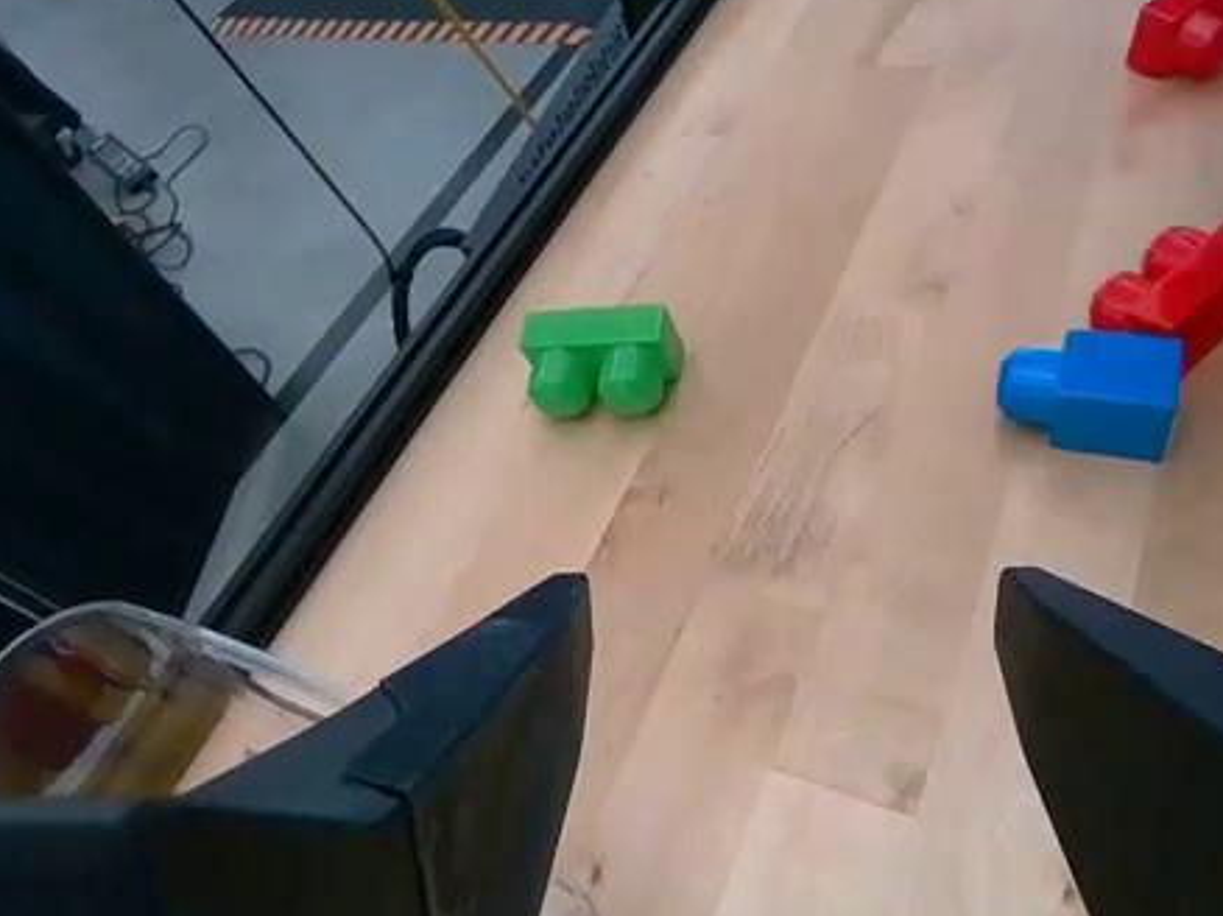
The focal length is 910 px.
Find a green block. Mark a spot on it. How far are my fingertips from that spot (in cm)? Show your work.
Where the fingertips would meet: pixel (795, 628), depth ≈ 11.0 cm
Green block: pixel (601, 350), depth ≈ 37.7 cm
Forward = object depth - fingertip depth = 37.7 - 11.0 = 26.7 cm
Right of the fingertips ≈ -5.6 cm
Down from the fingertips ≈ -6.9 cm
Straight-line distance = √(forward² + right² + down²) = √(26.7² + (-5.6)² + (-6.9)²) = 28.1 cm
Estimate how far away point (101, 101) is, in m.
2.866
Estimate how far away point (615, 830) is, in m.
0.289
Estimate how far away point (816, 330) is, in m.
0.395
